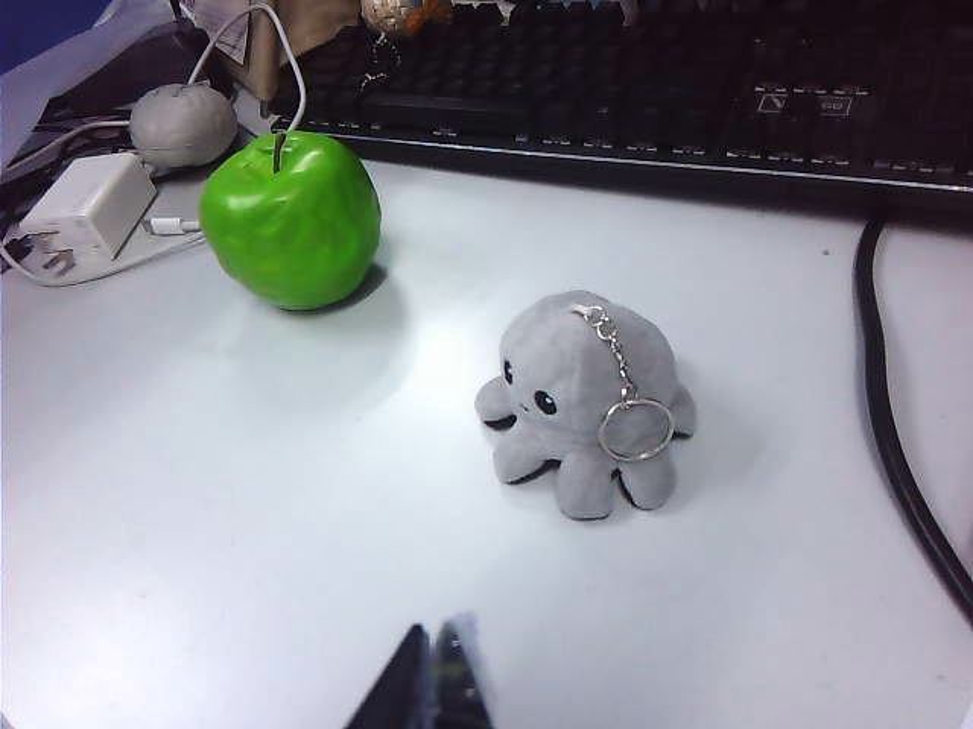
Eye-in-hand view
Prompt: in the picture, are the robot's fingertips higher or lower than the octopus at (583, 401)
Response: lower

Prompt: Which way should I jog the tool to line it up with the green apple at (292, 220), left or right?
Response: left

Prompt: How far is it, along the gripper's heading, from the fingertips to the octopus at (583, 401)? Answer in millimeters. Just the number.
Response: 124

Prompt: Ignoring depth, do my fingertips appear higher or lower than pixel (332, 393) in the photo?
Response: lower

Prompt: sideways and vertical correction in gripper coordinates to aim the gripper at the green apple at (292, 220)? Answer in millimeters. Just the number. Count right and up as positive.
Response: [-83, -22]

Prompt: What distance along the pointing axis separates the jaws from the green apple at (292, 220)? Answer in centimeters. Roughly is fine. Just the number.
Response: 22

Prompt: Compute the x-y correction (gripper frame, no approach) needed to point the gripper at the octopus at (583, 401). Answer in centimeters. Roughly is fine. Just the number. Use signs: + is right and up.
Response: [3, -5]

